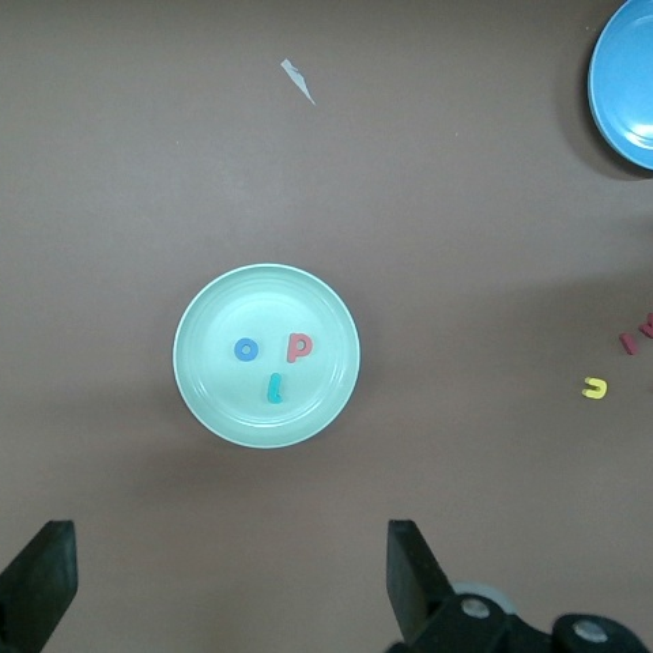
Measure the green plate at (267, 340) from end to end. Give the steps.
True size ~ 19.8 cm
Endpoints: (173, 355), (359, 355)
Apparent size = 359 - 173 = 186 px
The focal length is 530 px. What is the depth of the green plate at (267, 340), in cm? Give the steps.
Distance from the camera = focal length * true size / apparent size = 530 * 19.8 / 186 = 56.4 cm
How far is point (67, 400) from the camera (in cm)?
57.2
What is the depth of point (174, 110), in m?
0.547
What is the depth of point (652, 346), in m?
0.620
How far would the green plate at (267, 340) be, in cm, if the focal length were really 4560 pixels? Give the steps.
Distance from the camera = focal length * true size / apparent size = 4560 * 19.8 / 186 = 485.4 cm
